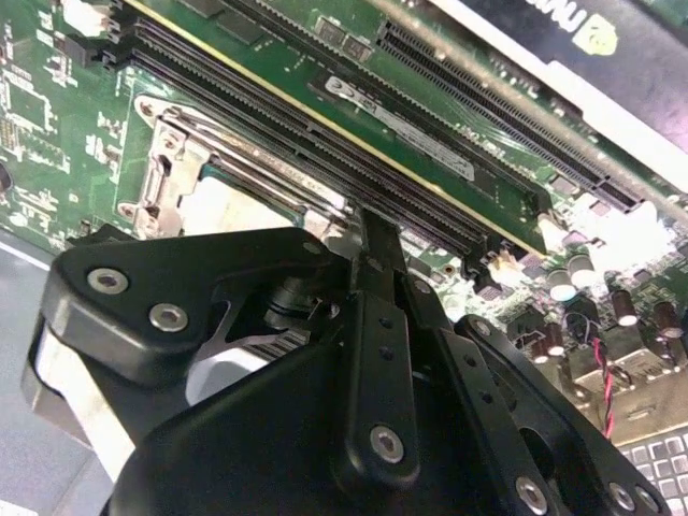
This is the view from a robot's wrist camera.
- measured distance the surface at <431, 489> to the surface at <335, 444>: 0.02 m
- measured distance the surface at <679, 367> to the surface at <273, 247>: 0.16 m
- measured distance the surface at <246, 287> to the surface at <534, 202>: 0.09 m
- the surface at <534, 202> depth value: 0.13 m
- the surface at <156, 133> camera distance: 0.15 m
